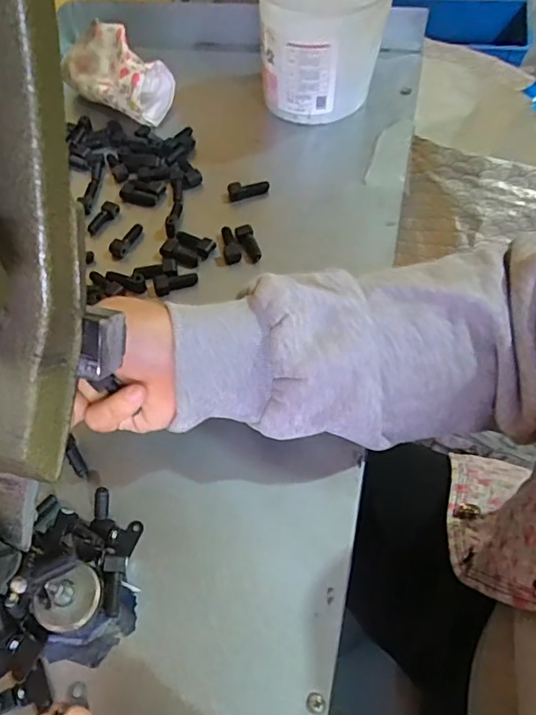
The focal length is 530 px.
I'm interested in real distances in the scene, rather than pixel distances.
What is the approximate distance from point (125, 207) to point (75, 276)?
13.85 inches

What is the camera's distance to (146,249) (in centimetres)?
45.2

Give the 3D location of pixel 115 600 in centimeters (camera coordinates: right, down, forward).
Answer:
(-9.0, 14.2, 28.5)

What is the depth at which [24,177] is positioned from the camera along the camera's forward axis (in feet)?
0.434

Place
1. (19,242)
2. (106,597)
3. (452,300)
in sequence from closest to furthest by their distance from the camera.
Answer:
(19,242)
(106,597)
(452,300)

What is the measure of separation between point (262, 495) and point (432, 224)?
52.0cm

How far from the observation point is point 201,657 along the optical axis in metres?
0.283

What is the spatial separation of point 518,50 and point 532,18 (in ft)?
1.250

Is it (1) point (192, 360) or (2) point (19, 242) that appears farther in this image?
(1) point (192, 360)

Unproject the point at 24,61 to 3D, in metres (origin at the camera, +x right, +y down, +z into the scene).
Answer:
(-0.059, -0.070, 0.123)

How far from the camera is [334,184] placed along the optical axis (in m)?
0.495

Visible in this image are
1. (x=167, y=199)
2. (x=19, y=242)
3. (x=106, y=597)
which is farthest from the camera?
(x=167, y=199)

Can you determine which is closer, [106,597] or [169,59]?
[106,597]

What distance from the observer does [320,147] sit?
0.532 metres

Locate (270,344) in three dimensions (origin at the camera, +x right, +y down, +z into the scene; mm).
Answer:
(-2, -5, 297)

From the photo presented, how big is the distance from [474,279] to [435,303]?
30mm

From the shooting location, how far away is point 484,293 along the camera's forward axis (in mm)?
325

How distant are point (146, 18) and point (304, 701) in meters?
0.656

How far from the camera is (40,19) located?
0.405 feet

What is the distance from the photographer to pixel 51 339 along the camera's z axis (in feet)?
0.493

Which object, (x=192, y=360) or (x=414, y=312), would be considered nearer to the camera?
(x=192, y=360)

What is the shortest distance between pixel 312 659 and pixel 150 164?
431mm

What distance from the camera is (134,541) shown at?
1.025 ft
